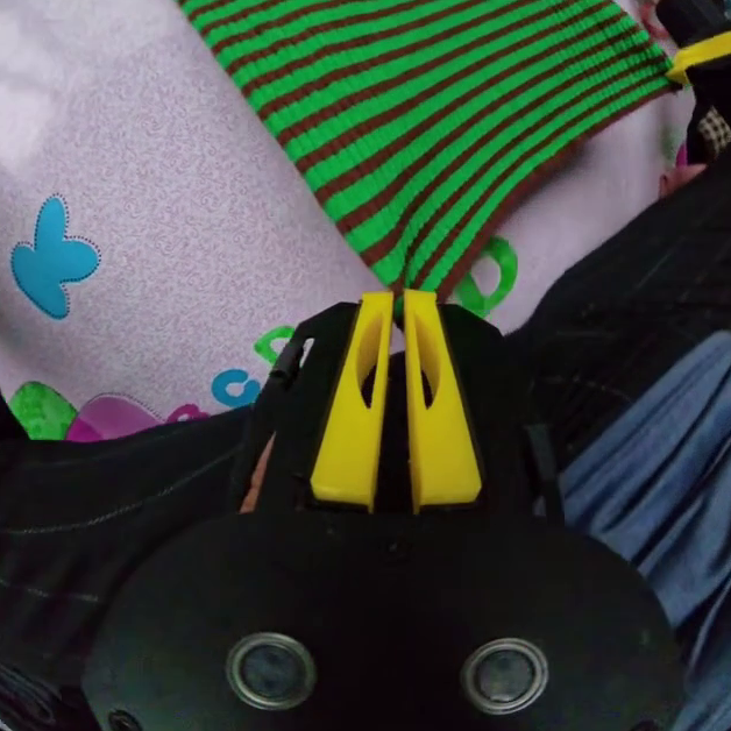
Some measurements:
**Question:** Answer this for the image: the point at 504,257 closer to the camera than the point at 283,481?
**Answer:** No

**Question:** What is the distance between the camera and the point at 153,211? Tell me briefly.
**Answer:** 159 mm from the camera.

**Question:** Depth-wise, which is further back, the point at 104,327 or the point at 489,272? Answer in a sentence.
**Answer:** That would be the point at 489,272.

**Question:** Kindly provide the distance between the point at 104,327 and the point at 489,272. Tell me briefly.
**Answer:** Looks like 300 mm.

